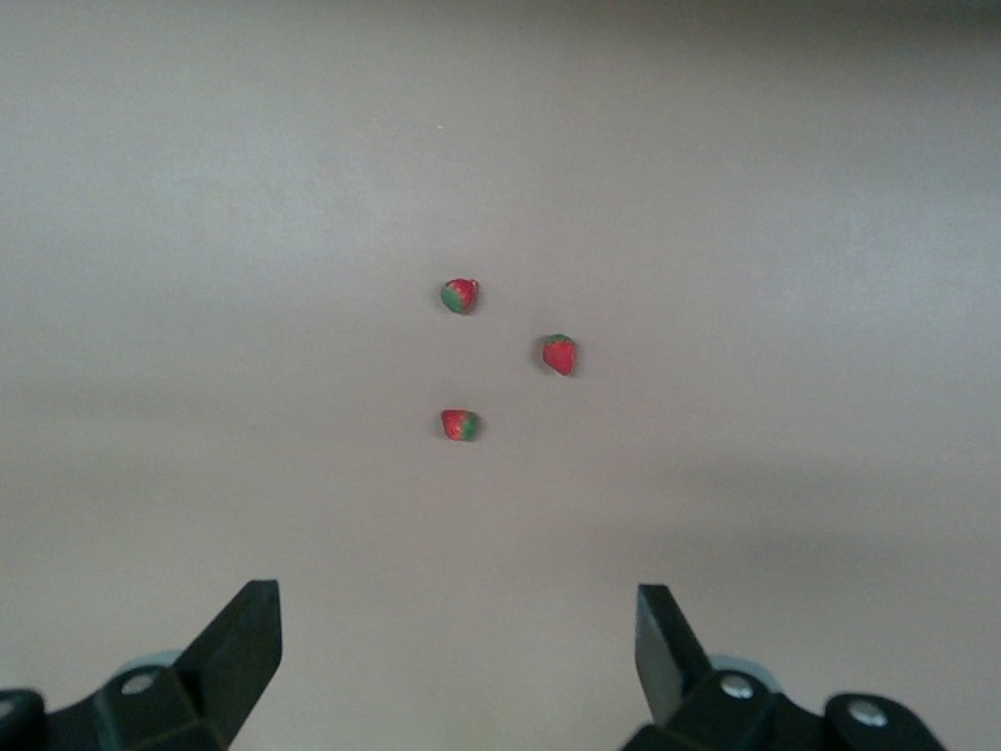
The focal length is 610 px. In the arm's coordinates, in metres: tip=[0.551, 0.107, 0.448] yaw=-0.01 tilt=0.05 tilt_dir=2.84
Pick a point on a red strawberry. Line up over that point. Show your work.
Red strawberry: pixel (460, 423)
Spot straight below the gripper: (511, 391)
Offset right in the image ≈ -0.049 m
Offset up in the image ≈ -0.028 m
Image right, in the arm's axes = (cos(yaw), sin(yaw)) = (cos(-0.01), sin(-0.01)) = (1.000, -0.010)
Image up, in the arm's axes = (-sin(yaw), cos(yaw)) = (0.010, 1.000)
Move = offset right × image right + offset up × image up = -0.049 × (1.000, -0.010) + (-0.028) × (0.010, 1.000) = (-0.049, -0.028) m
Goal = tip + move = (0.551, 0.107) + (-0.049, -0.028) = (0.502, 0.079) m
Distance to move = √((-0.049)² + (-0.028)²) = 0.056 m
Lined up already (within 0.02 m)? 0.056 ≥ 0.02, so no
